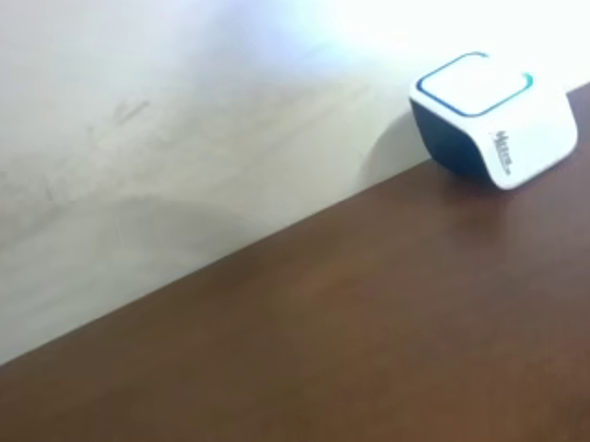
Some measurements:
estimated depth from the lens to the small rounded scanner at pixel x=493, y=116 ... 47.4 centimeters
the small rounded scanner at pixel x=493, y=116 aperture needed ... 11.4 centimeters
